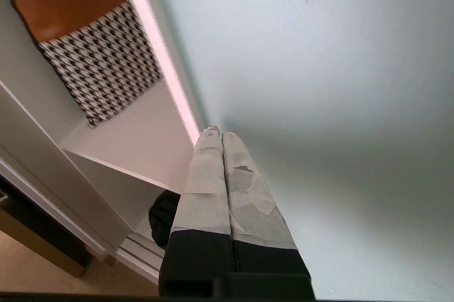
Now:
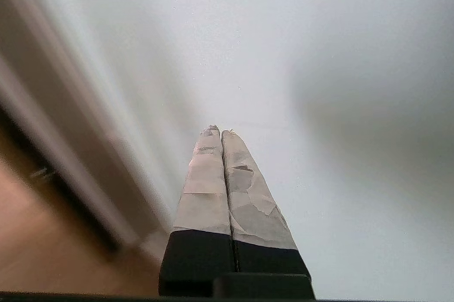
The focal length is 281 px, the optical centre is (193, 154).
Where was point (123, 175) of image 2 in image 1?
[87, 185]
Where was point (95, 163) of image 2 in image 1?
[53, 176]
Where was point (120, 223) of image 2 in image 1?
[89, 236]
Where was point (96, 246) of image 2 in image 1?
[67, 261]
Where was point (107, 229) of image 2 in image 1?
[78, 241]
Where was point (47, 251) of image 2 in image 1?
[17, 269]
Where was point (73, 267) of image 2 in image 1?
[46, 285]
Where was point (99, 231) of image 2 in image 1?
[69, 244]
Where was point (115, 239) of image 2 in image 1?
[88, 251]
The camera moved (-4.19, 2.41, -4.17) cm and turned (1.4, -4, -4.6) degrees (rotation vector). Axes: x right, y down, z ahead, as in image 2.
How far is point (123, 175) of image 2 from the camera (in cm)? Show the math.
Match in image 1: (87, 185)
Lens distortion: small
Without the rotation = (87, 185) rotated by (-1.4, 4, 4.6) degrees = (106, 183)
Shift in x = 106 - 123 = -17 px
Pixels from centre = 106 - 193 = -87 px
Depth = (focal length * move right - pixels from centre * move ahead) / shift = (281 * (-4.19) - (-87) * (-4.17)) / (-17) = (-1177.39 - 362.79) / (-17) = -1540.18 / (-17) = 90.6 cm
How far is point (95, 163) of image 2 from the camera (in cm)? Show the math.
Match in image 1: (53, 176)
Lens distortion: small
Without the rotation = (53, 176) rotated by (-1.4, 4, 4.6) degrees = (75, 172)
Shift in x = 75 - 95 = -20 px
Pixels from centre = 75 - 193 = -118 px
Depth = (focal length * move right - pixels from centre * move ahead) / shift = (281 * (-4.19) - (-118) * (-4.17)) / (-20) = (-1177.39 - 492.06) / (-20) = -1669.45 / (-20) = 83.5 cm
